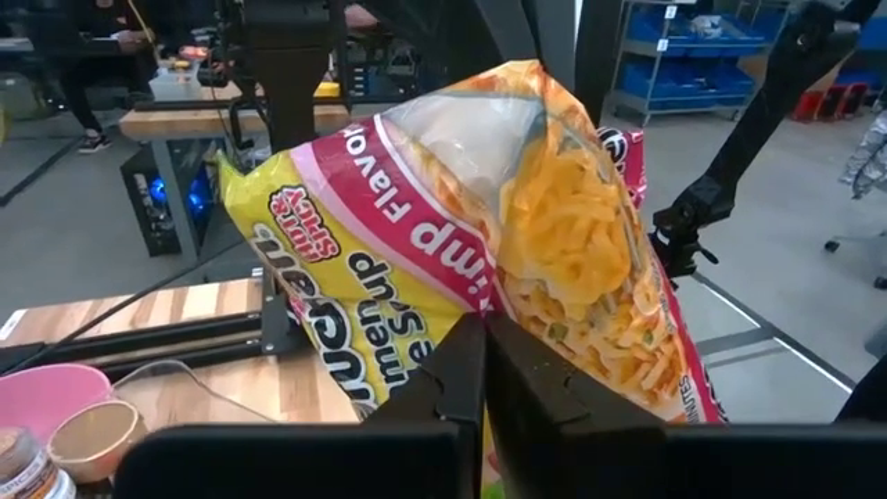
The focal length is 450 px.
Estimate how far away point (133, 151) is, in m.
3.77
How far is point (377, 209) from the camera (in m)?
0.09
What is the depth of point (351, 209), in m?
0.10
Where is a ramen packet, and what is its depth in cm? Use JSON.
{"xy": [448, 212], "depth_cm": 9.4}
